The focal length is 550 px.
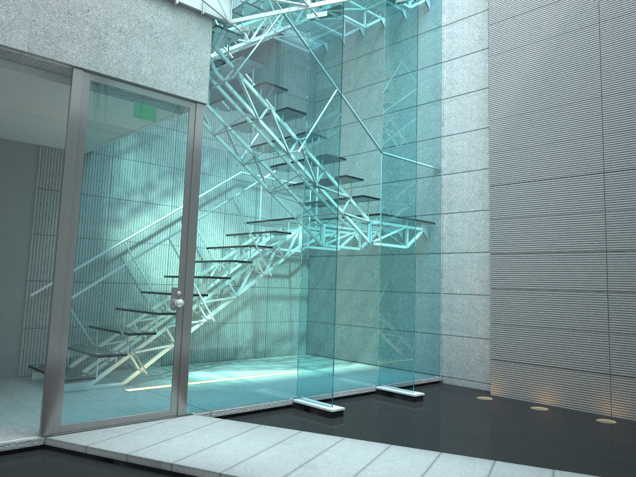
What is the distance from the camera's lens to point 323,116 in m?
4.26

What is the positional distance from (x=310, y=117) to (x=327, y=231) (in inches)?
37.4

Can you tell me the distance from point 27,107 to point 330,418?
3.00 meters

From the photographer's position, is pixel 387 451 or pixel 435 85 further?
pixel 435 85

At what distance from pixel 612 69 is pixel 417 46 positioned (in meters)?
1.58

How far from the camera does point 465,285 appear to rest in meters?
5.34

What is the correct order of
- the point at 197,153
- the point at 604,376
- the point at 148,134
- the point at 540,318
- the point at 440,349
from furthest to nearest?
1. the point at 440,349
2. the point at 540,318
3. the point at 604,376
4. the point at 197,153
5. the point at 148,134

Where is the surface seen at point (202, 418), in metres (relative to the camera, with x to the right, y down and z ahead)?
(-0.72, 1.24, 3.42)

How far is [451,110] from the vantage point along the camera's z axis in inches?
223

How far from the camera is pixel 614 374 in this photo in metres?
4.13

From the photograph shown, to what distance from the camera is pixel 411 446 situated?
3.17 meters

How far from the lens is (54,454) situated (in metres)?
2.82

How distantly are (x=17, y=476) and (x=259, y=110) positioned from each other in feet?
8.85

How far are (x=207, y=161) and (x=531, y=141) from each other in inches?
112

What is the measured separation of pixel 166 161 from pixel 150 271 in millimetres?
711

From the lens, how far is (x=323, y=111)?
14.0 ft

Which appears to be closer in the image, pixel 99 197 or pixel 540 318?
pixel 99 197

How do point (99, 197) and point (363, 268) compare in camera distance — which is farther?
point (363, 268)

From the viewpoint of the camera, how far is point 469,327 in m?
5.26

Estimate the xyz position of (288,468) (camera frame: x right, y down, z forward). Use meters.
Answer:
(-0.14, 1.15, 2.54)

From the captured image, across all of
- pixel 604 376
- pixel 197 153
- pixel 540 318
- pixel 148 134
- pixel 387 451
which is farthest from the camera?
pixel 540 318

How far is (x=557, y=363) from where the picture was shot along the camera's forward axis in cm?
446

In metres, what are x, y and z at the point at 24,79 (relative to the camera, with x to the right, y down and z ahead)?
(-1.74, -0.83, 3.26)
